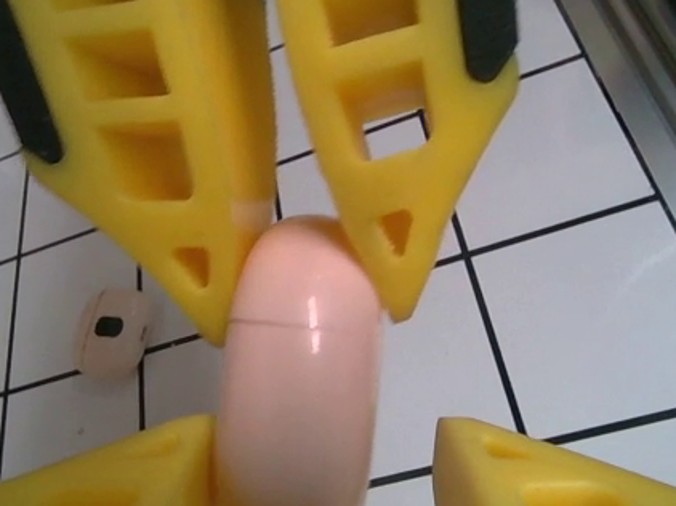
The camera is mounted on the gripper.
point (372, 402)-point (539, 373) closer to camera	point (372, 402)
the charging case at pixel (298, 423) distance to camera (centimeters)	7.7
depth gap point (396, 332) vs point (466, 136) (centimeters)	26.0
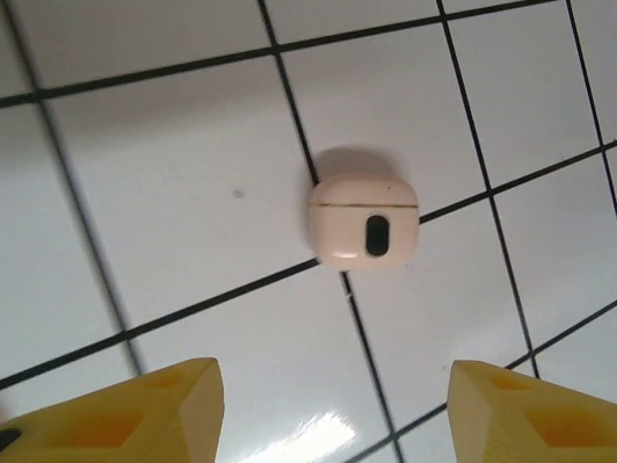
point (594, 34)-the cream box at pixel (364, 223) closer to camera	cream box at pixel (364, 223)
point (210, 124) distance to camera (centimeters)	20.1
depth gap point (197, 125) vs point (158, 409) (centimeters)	12.7
